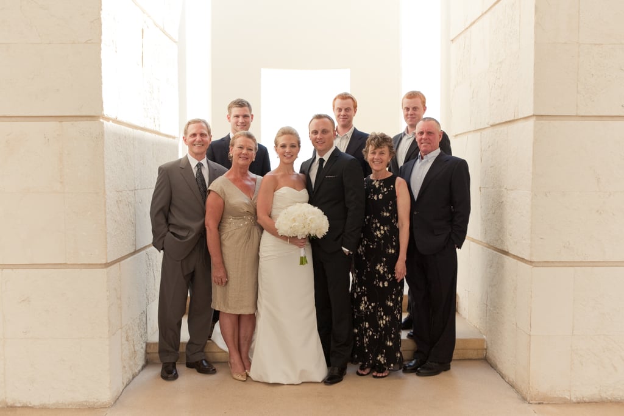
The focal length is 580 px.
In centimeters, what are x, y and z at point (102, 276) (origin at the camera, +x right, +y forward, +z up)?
(-145, 398, -48)

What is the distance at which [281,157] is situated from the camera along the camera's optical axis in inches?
170

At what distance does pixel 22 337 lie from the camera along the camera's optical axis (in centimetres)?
398

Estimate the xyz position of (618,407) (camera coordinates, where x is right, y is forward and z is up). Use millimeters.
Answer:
(2133, 4012, -1388)

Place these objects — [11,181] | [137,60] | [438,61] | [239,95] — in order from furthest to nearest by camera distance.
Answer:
[239,95] → [438,61] → [137,60] → [11,181]

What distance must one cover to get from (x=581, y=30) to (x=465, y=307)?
2747 millimetres

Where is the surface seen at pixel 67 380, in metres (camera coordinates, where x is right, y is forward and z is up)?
(-1.70, 4.01, -1.20)

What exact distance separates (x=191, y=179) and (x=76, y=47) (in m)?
1.24

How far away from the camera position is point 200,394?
4.19 metres

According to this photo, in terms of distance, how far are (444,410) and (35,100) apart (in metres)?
3.49

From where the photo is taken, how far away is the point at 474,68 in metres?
5.26

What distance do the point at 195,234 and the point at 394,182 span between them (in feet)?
5.17

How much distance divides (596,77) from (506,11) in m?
0.91

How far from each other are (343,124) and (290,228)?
1265 millimetres

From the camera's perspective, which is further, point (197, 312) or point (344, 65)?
point (344, 65)

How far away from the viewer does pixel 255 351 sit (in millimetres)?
4406

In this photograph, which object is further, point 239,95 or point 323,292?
point 239,95

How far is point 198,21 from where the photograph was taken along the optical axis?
9273mm

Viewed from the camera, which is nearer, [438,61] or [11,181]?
[11,181]

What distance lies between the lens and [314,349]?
440cm

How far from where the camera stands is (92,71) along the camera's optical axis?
3.89 meters

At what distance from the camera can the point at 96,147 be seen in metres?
3.92

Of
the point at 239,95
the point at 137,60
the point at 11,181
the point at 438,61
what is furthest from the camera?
the point at 239,95
